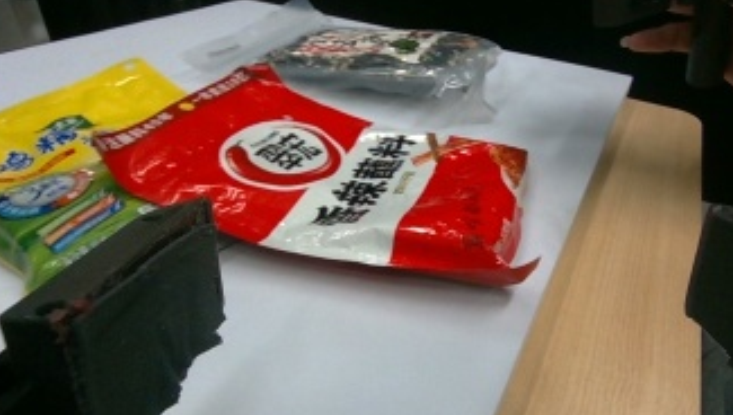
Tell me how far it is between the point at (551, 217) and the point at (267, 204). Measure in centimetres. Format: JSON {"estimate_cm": 15.7}
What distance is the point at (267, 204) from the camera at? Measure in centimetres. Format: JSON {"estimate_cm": 24.7}
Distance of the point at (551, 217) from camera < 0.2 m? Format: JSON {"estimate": false}
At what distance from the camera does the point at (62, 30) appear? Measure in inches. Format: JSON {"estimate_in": 81.9}
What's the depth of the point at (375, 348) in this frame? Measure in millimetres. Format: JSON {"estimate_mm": 196}
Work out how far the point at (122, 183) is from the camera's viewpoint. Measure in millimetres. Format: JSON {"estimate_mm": 239}
